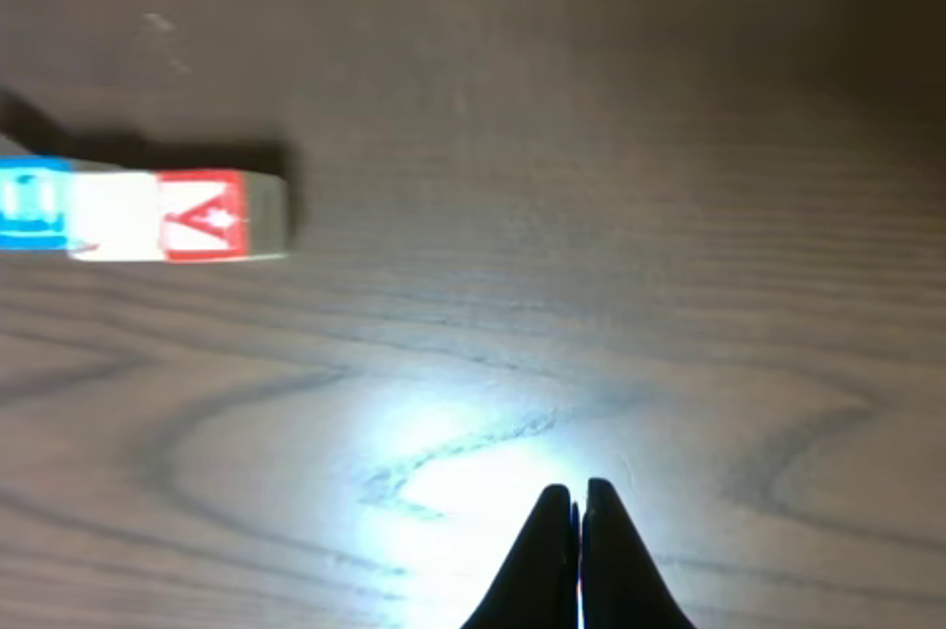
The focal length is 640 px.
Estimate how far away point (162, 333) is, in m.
0.245
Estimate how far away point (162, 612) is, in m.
0.258
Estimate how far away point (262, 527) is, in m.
0.251
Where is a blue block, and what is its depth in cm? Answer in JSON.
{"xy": [24, 179], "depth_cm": 21.1}
